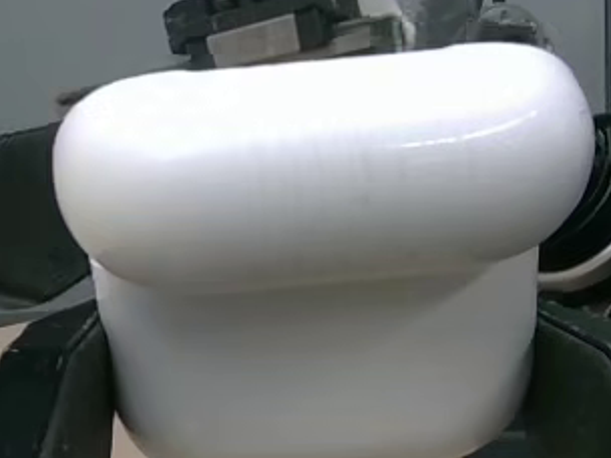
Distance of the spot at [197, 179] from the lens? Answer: Roughly 72 mm.
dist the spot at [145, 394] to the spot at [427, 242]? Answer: Roughly 36 mm.
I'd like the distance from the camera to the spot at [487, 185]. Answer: Roughly 74 mm.
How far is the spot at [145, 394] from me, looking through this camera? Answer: Roughly 88 mm.
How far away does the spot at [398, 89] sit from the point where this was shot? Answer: Roughly 76 mm.
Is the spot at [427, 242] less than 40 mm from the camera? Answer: No.
